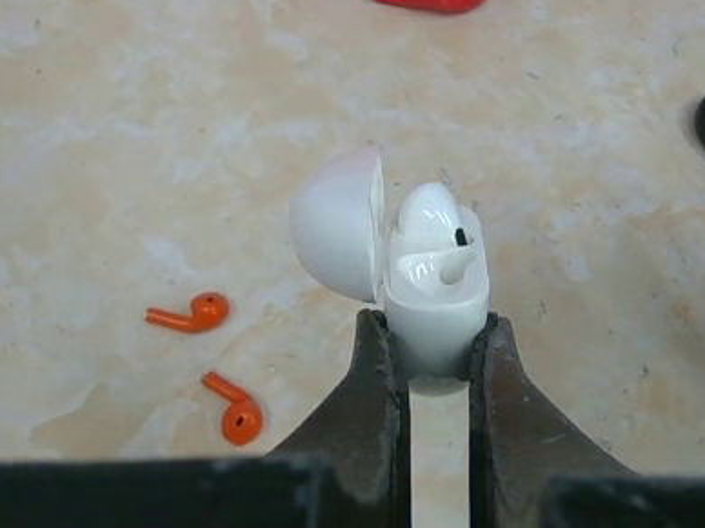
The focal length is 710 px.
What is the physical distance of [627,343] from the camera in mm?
314

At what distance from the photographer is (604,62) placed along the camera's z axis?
39.6 centimetres

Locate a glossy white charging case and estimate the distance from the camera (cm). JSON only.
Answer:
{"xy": [435, 305], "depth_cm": 12.7}

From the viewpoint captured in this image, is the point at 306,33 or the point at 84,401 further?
the point at 306,33

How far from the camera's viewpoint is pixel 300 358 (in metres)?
0.299

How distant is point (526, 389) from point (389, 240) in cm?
4.7

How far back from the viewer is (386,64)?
0.378 m

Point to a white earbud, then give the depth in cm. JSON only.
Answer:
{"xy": [431, 215], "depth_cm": 14.3}

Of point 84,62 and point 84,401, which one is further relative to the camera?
point 84,62

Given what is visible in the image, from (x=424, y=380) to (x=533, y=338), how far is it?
0.218m

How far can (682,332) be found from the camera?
0.319 m

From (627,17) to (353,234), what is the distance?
0.366m

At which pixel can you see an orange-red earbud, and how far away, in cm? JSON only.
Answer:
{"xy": [189, 316], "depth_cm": 30.4}

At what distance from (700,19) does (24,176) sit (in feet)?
1.292

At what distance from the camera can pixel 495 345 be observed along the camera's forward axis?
4.77 inches

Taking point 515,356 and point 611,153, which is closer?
point 515,356

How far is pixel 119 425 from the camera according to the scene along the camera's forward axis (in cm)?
28.1

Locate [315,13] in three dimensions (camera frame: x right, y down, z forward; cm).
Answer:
(-2.0, -13.7, 39.0)

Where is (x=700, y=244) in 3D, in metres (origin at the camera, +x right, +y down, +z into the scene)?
(0.177, -0.010, 0.343)

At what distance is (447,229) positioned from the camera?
5.58 inches
